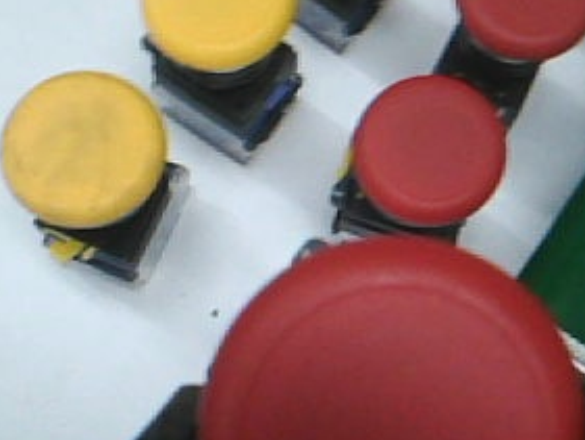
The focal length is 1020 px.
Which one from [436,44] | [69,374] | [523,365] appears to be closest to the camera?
[523,365]

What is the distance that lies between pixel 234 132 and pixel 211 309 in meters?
0.055

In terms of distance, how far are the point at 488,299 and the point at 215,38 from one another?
0.161 metres

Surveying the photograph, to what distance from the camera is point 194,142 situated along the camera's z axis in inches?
12.87

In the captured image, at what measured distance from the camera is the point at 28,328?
0.311 meters

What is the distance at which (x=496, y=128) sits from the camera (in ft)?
0.813

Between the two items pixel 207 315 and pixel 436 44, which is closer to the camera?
pixel 207 315

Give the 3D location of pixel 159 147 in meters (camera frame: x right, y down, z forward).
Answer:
(-0.032, -0.017, 0.248)

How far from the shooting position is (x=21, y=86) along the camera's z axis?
33.0 cm

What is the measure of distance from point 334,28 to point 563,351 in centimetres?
22.3

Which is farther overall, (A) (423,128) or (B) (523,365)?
(A) (423,128)

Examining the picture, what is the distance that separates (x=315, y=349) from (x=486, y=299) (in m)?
0.019

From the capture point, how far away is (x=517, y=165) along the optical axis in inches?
12.81

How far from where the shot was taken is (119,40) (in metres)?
0.334

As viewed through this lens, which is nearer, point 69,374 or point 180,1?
point 180,1

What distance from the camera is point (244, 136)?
0.301 meters

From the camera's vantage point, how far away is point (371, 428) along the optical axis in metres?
0.103

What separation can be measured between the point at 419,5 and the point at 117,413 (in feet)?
0.531

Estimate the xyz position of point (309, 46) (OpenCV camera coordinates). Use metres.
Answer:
(0.006, -0.057, 0.335)

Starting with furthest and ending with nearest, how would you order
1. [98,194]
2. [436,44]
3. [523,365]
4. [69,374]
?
[436,44] → [69,374] → [98,194] → [523,365]

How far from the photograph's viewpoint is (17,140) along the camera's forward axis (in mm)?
247

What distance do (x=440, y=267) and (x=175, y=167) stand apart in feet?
0.660

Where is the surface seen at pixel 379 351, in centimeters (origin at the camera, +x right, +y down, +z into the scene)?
(0.9, 1.3, 10.5)
